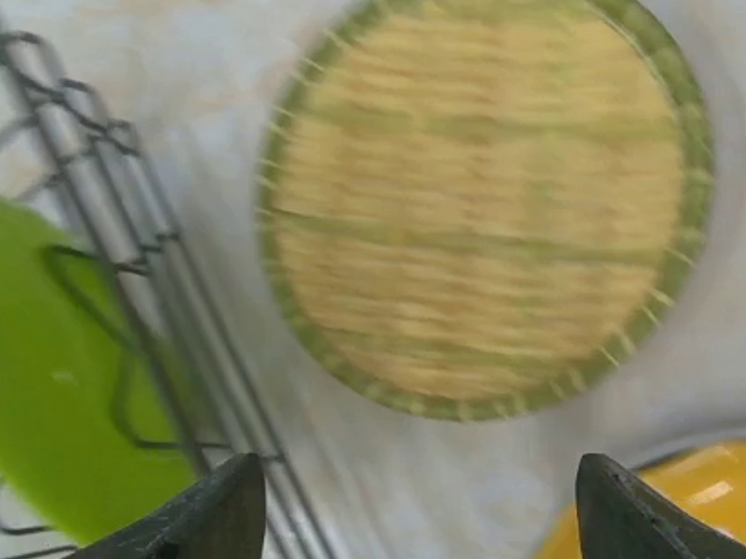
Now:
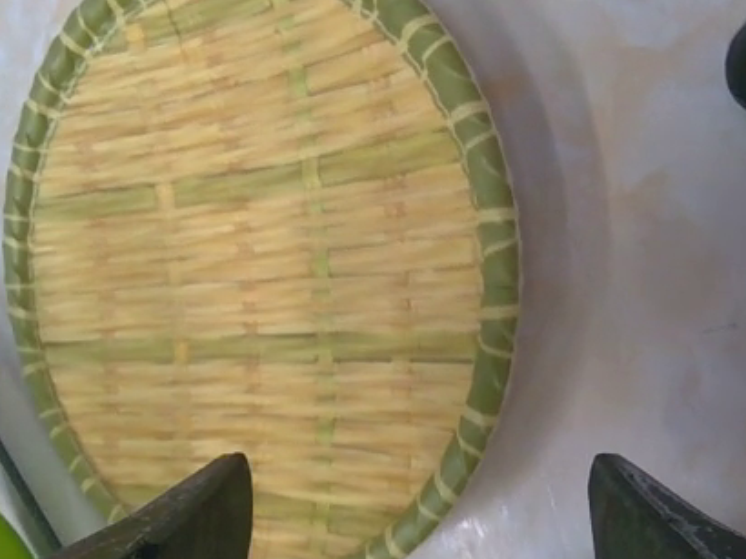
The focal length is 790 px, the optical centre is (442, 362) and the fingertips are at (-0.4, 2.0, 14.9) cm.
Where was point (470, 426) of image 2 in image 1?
[656, 303]
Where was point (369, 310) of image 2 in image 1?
[575, 228]
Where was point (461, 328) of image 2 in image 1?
[651, 246]
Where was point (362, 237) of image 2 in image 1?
[581, 179]
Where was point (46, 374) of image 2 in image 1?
[273, 234]
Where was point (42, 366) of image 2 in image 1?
[272, 228]
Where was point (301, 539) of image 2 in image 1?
[486, 378]
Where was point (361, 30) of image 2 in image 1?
[620, 47]
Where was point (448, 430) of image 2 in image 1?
[631, 307]
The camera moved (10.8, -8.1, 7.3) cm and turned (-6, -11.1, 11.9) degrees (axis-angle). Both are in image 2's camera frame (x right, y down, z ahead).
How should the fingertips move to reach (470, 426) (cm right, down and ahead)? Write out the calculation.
In image 1: (656, 303)
Lens distortion: small
Without the rotation = (656, 303) rotated by (6, 11.1, -11.9) degrees = (808, 148)
Parallax in x = 808 - 470 = 338 px
Pixels from centre = 808 - 442 = 366 px
Depth = (focal length · move right - pixels from centre · move ahead) / parallax = (790 · 10.8 - 366 · 7.3) / 338 = (8532 - 2671.8) / 338 = 5860.2 / 338 = 17.3 cm
Right of the camera = (x - centre x) · depth / focal length = (470 - 442) · 17.3 / 790 = 0.6 cm
Down from the camera = (y - centre y) · depth / focal length = (426 - 362) · 17.3 / 790 = 1.4 cm
From the fingertips = (right, down, depth) - fingertips = (0.6, 1.4, 17.3) - (-0.4, 2.0, 14.9) = (1.0, -0.6, 2.4) cm
Would the fingertips close on that exact spot? no
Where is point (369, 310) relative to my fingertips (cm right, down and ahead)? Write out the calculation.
In image 1: (575, 228)
Lens distortion: small
Without the rotation = (575, 228) rotated by (6, 11.1, -11.9) degrees = (702, 89)
Parallax in x = 702 - 369 = 333 px
Pixels from centre = 702 - 442 = 260 px
Depth = (focal length · move right - pixels from centre · move ahead) / parallax = (790 · 10.8 - 260 · 7.3) / 333 = (8532 - 1898) / 333 = 6634 / 333 = 19.9 cm
Right of the camera = (x - centre x) · depth / focal length = (369 - 442) · 19.9 / 790 = -1.8 cm
Down from the camera = (y - centre y) · depth / focal length = (310 - 362) · 19.9 / 790 = -1.3 cm
From the fingertips = (right, down, depth) - fingertips = (-1.8, -1.3, 19.9) - (-0.4, 2.0, 14.9) = (-1.4, -3.3, 5.0) cm
Would the fingertips close on that exact spot? no
